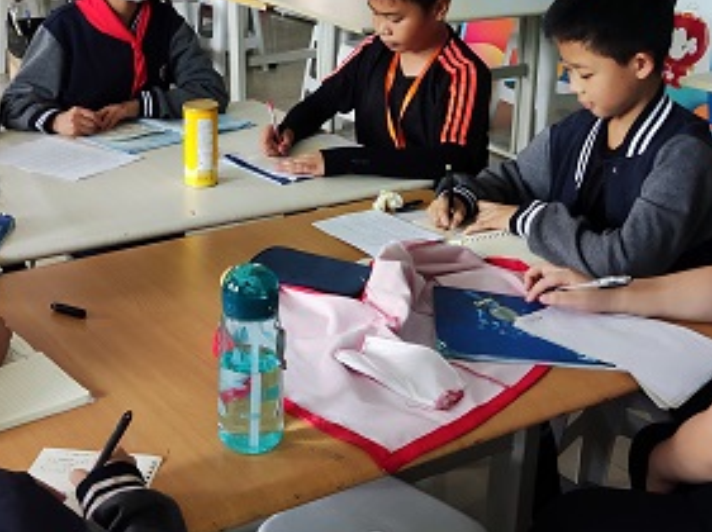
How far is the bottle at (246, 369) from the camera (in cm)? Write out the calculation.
Opposite edges: (250, 260), (250, 455)
True span ≈ 23.4 cm
Span in the image = 455 − 260 = 195 px
Focal length ≈ 1100 px
Depth = focal length × true span / span in the image = 1100 × 23.4 / 195 = 132.0 cm
